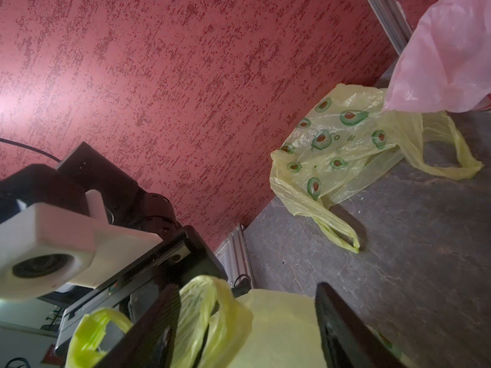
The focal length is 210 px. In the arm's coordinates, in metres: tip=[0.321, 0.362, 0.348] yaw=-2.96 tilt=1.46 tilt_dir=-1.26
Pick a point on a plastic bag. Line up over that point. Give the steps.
Plastic bag: pixel (472, 62)
Spot straight below the gripper: below the picture
Offset right in the picture ≈ 0.238 m
Offset up in the picture ≈ 0.267 m
Picture right, in the arm's axes = (cos(yaw), sin(yaw)) = (cos(-2.96), sin(-2.96)) = (-0.984, -0.181)
Picture up, in the arm's axes = (-sin(yaw), cos(yaw)) = (0.181, -0.984)
Move = offset right × picture right + offset up × picture up = 0.238 × (-0.984, -0.181) + 0.267 × (0.181, -0.984) = (-0.186, -0.306) m
Goal = tip + move = (0.321, 0.362) + (-0.186, -0.306) = (0.135, 0.056) m
Distance to move = √((-0.186)² + (-0.306)²) = 0.358 m
Lined up already (within 0.02 m)? 0.358 ≥ 0.02, so no
